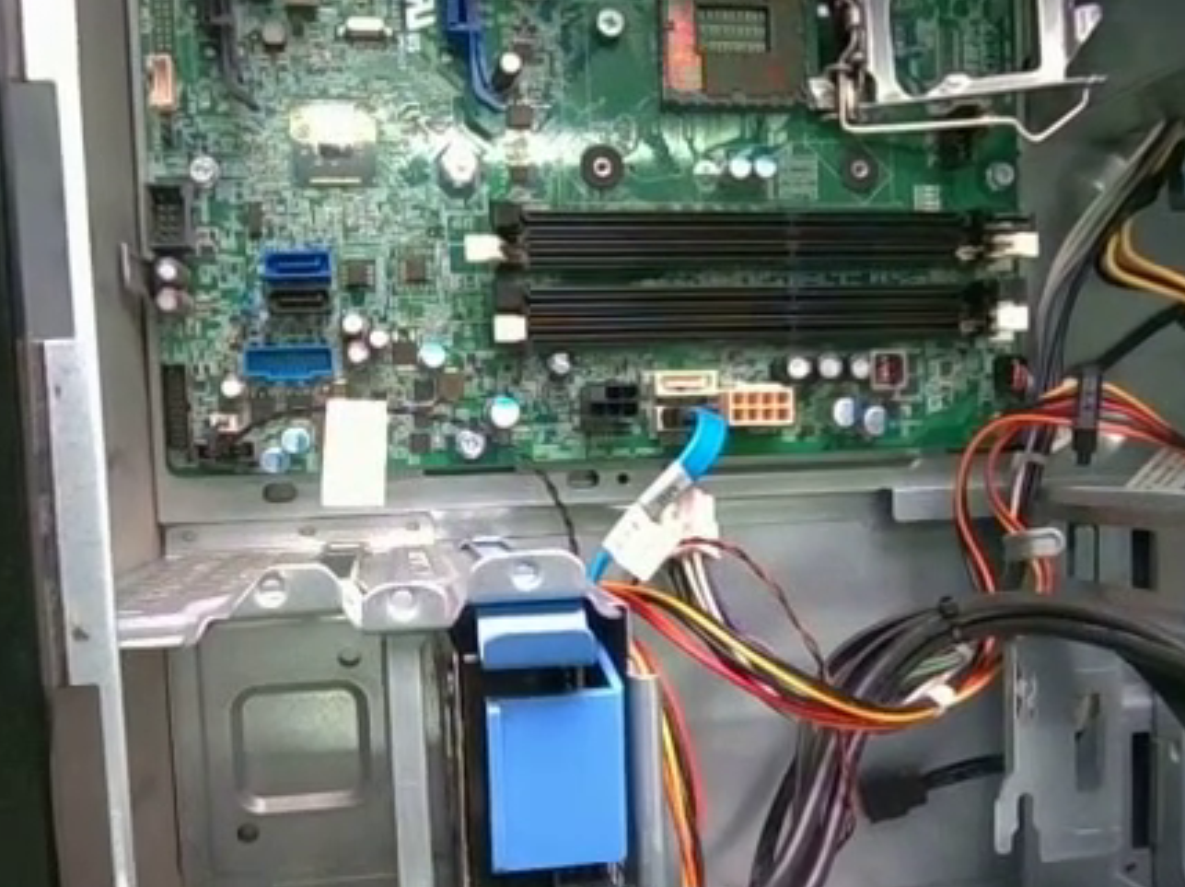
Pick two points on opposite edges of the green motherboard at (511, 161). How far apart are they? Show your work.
Physical span ~ 24.6 cm
Edges: (145, 161), (1015, 161)
Span in pixels = 1015 - 145 = 870 px
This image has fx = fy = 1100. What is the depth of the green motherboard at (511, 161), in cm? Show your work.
Depth = focal length * physical span / span in pixels = 1100 * 24.6 / 870 = 31.1 cm
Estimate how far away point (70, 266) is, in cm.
13.9
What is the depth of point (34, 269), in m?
0.137
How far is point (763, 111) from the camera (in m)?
0.309
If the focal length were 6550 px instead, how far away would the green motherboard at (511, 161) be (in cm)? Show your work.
Depth = focal length * physical span / span in pixels = 6550 * 24.6 / 870 = 185.2 cm
